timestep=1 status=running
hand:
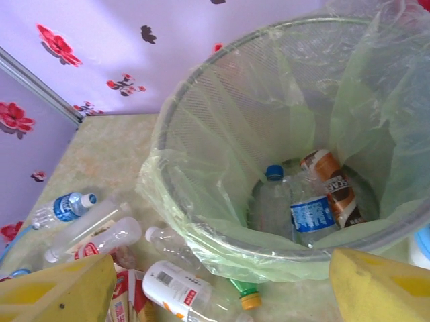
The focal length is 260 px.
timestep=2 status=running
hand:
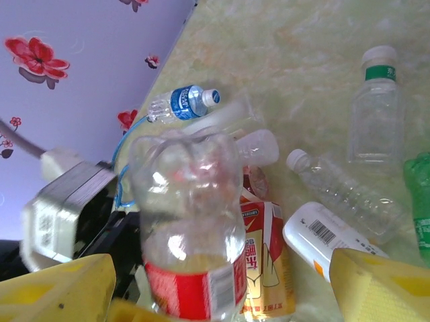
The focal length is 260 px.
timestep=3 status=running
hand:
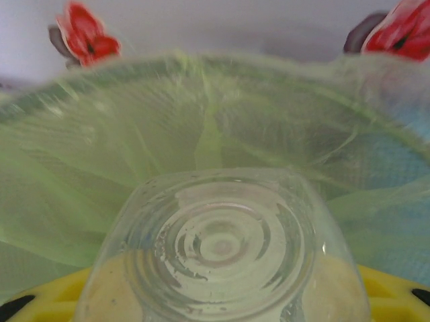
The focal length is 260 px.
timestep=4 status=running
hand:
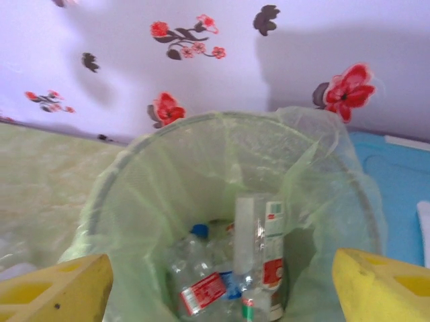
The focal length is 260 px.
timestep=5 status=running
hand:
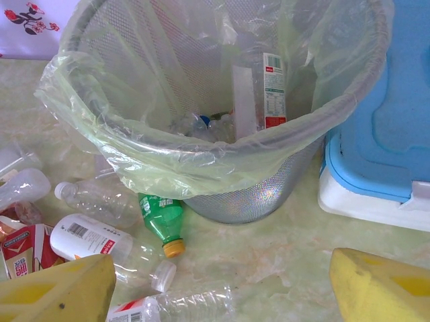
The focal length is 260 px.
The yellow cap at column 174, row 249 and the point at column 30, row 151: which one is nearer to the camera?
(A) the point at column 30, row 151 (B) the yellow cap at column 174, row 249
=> B
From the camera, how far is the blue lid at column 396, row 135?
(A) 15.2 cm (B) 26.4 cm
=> B
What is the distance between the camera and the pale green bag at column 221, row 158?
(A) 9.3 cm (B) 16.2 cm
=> B
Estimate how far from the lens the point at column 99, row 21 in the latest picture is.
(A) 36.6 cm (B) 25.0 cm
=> B
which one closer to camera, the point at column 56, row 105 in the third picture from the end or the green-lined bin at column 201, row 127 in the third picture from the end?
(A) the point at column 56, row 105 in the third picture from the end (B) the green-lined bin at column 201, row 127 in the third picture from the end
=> A
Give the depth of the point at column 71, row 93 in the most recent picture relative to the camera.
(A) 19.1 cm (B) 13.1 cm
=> A
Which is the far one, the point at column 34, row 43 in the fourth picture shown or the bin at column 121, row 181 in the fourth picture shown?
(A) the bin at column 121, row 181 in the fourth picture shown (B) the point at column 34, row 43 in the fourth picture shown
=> B
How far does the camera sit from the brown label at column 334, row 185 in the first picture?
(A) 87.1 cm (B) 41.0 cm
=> B
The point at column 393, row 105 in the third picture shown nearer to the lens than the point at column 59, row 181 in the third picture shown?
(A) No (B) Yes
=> A
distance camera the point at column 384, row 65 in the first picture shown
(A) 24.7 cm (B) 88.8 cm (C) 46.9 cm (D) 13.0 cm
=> A
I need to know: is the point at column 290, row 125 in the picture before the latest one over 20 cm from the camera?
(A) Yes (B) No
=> A
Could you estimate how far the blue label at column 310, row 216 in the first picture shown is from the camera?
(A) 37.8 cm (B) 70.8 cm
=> A
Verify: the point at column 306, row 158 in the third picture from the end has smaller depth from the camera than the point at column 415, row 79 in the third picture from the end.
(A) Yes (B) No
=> A
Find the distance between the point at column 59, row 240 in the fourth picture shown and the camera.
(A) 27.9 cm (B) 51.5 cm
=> B
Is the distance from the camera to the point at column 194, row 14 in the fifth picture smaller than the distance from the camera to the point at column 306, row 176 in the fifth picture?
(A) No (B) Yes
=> B
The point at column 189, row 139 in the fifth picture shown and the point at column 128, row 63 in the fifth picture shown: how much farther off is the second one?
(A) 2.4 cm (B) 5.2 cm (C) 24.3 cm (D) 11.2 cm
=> D
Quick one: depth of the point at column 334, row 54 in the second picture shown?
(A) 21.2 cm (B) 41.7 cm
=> B
